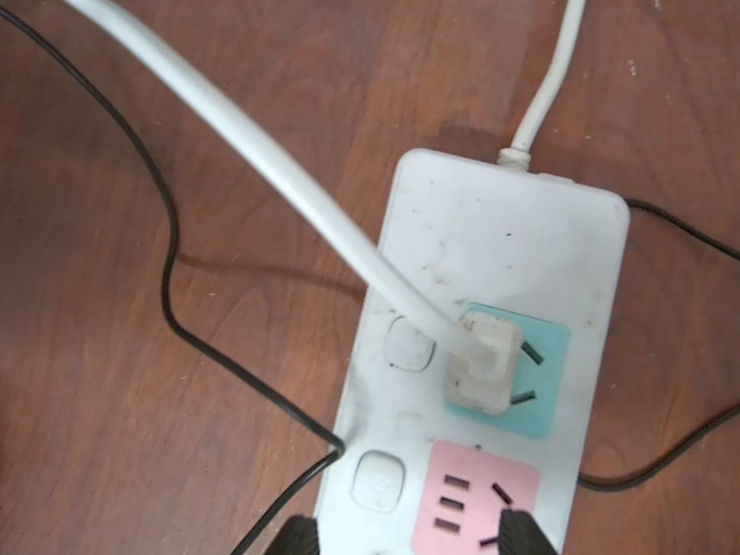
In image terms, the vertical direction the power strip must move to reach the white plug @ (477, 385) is down.
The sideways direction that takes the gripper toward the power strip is right.
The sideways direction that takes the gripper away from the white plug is left.
